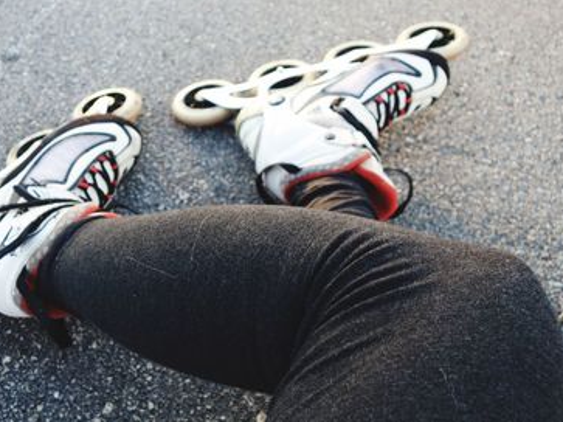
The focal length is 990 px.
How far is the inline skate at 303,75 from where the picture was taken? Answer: ~116.0 cm.
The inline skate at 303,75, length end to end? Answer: ~35.2 cm.
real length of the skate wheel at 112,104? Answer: ~7.9 cm.
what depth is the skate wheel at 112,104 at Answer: ~117.3 cm.
